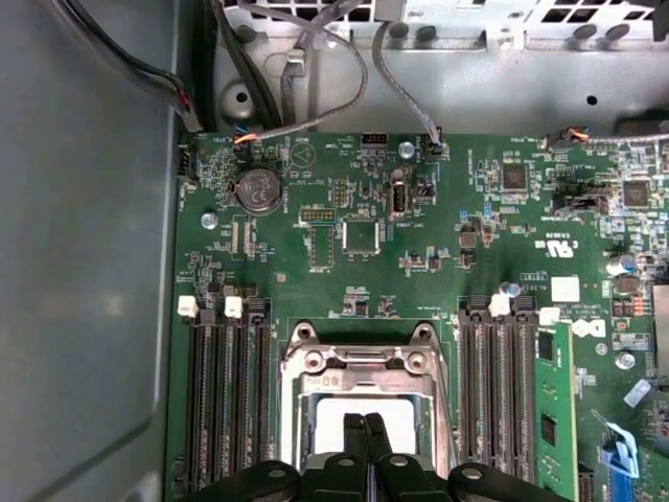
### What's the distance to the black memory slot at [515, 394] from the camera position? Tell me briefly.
Around 18.5 cm.

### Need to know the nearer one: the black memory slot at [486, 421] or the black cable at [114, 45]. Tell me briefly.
Looks like the black cable.

